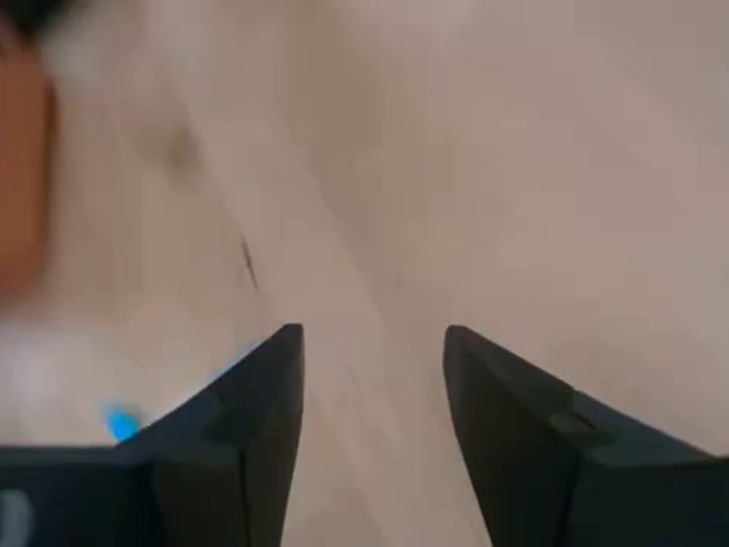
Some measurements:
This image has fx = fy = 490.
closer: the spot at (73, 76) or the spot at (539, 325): The spot at (539, 325)
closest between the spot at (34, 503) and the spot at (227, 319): The spot at (34, 503)
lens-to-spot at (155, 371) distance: 25.6 centimeters
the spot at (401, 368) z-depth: 21.3 centimeters
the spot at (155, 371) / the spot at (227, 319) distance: 5.1 centimeters
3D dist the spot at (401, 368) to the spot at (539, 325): 5.9 centimeters
